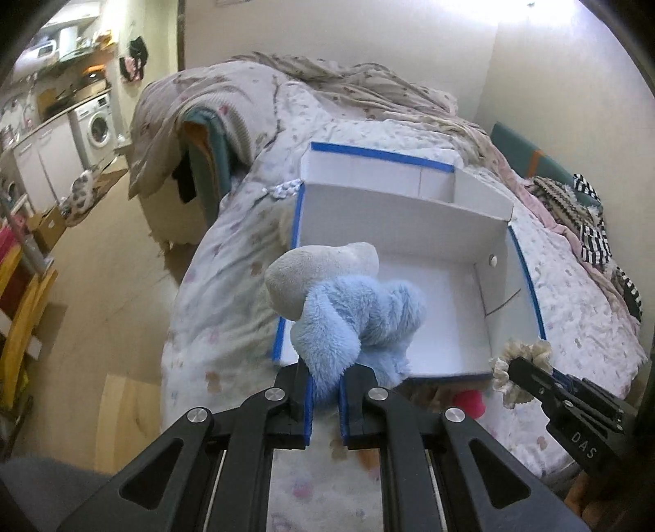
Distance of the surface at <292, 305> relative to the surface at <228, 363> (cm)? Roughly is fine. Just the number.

23

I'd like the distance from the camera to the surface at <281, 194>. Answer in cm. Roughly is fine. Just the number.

57

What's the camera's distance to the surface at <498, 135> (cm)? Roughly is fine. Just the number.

113

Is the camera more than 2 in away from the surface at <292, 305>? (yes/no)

Yes.

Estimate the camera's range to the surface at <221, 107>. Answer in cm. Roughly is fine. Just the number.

42

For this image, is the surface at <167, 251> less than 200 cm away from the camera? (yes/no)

Yes.

